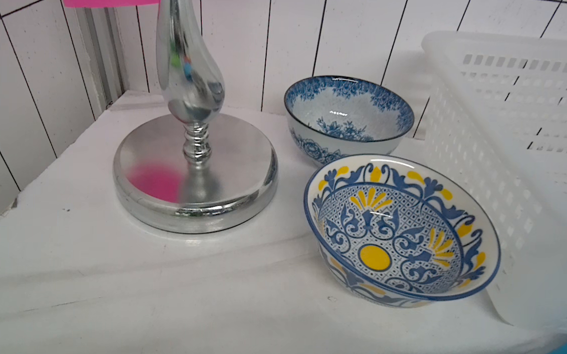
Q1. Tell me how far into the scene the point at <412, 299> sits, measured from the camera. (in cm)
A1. 20.8 cm.

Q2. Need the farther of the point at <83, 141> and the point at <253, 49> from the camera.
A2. The point at <253, 49>.

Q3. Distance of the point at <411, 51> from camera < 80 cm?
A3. Yes.

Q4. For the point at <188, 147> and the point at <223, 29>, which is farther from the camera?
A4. The point at <223, 29>.

